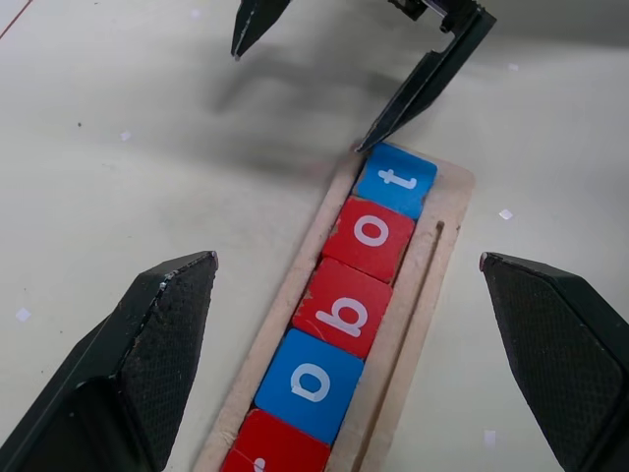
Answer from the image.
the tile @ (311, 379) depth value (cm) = 14.4
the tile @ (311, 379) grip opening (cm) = 3.2
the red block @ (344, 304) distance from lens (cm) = 15.6
